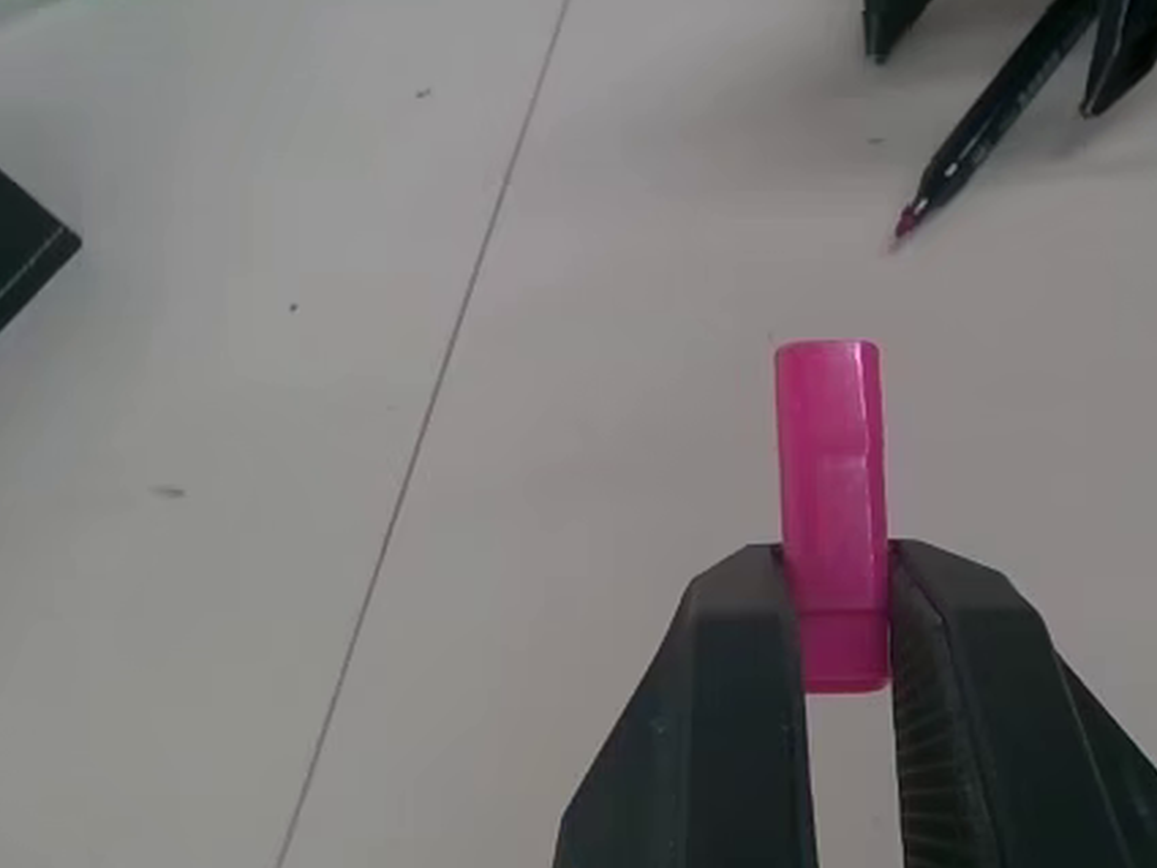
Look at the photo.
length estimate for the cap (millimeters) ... 32
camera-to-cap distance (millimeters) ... 97
